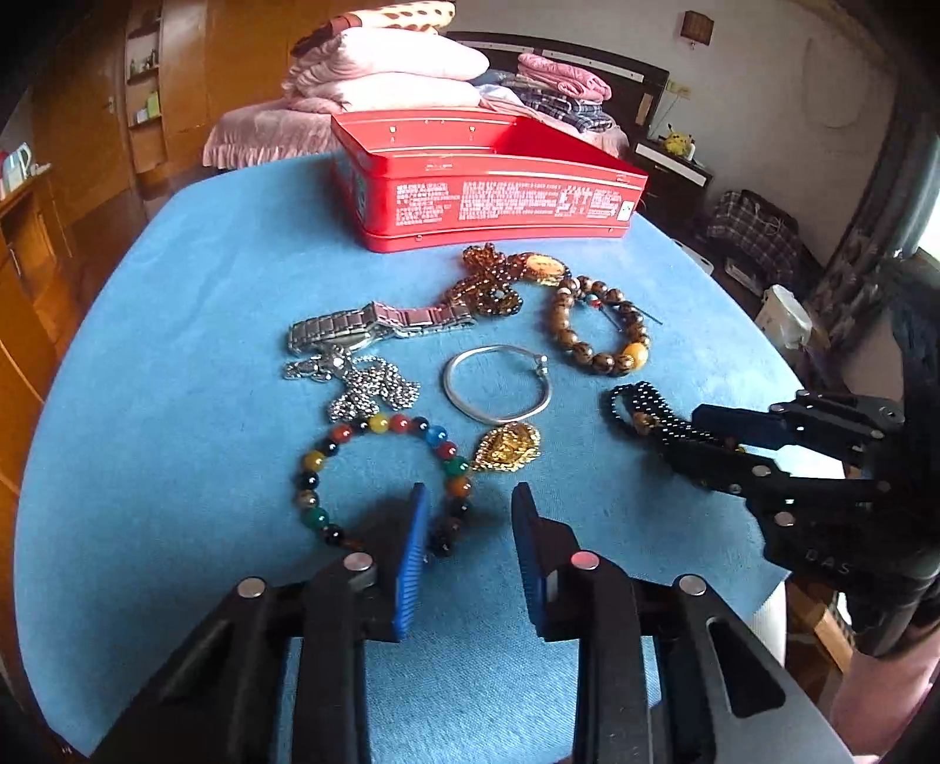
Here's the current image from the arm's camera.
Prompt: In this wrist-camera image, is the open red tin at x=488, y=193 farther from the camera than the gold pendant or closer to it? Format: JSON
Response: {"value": "farther"}

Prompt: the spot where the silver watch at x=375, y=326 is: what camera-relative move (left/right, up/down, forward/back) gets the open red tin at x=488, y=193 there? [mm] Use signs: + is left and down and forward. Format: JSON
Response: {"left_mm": 58, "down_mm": 102, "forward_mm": -44}

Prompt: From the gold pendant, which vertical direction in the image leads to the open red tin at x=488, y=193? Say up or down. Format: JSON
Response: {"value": "up"}

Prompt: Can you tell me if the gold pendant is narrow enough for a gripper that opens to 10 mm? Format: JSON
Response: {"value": false}

